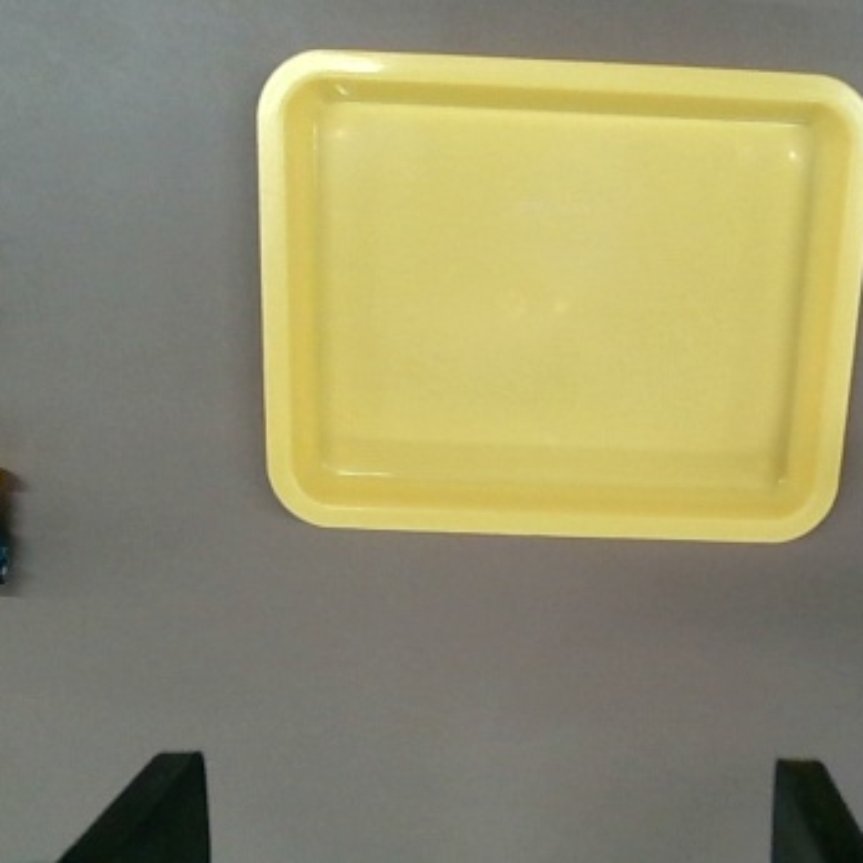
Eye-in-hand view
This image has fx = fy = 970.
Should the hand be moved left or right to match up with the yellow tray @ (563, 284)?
right

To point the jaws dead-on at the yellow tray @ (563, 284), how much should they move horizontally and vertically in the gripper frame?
Right 0.013 meters / up 0.098 meters

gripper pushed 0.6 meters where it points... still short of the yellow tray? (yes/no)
No

